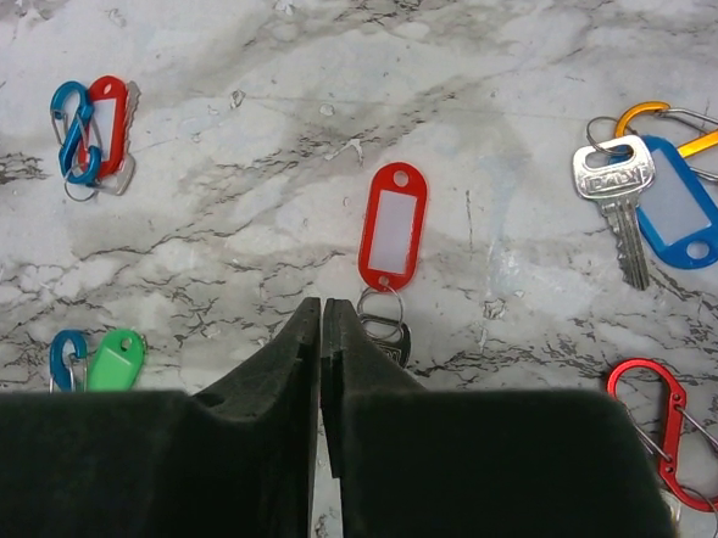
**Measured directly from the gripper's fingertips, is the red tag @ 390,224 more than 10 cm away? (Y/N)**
N

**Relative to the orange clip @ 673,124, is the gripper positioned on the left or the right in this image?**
left

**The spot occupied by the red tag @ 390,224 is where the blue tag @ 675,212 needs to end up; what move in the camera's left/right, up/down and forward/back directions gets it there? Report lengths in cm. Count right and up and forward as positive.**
(-9.3, -0.3, 2.6)

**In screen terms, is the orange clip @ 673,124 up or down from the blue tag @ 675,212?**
up

